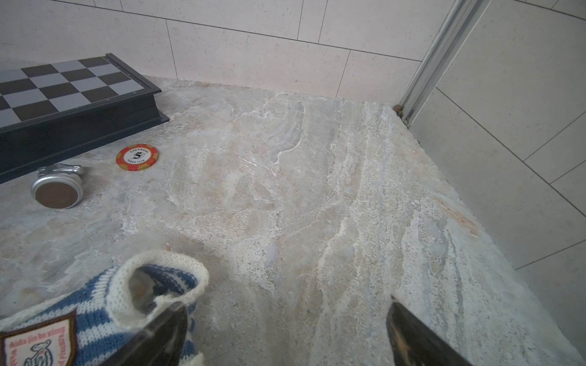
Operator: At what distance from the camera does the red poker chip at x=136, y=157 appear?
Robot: 22.6 cm
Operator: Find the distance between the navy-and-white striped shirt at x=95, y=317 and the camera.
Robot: 12.6 cm
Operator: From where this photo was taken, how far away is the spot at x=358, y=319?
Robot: 16.2 cm
